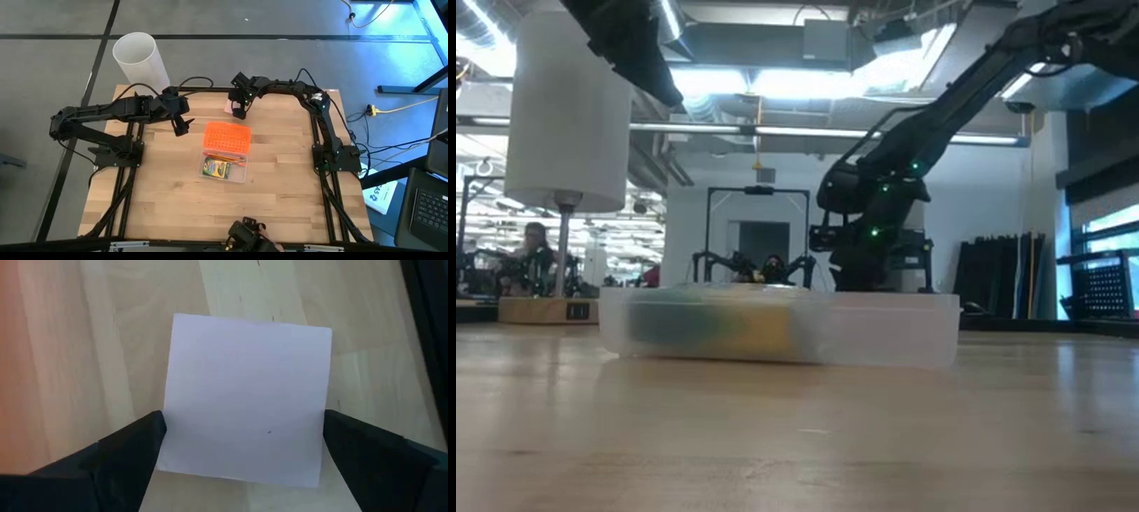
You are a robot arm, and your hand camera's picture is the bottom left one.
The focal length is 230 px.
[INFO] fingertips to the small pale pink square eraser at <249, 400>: 0.5in
